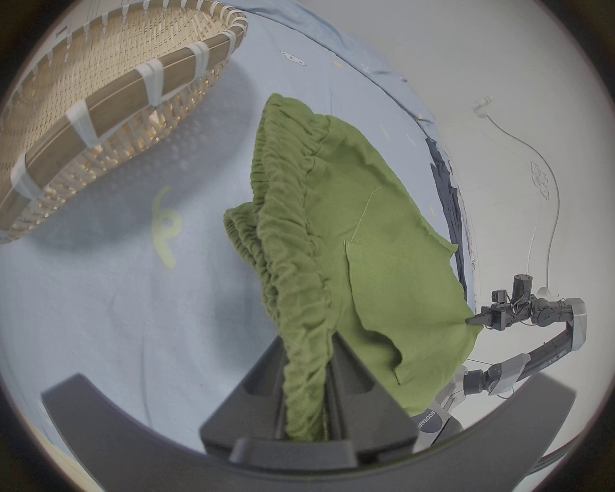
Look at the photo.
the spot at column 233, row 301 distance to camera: 10 cm
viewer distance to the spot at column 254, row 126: 13 cm
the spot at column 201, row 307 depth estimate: 9 cm
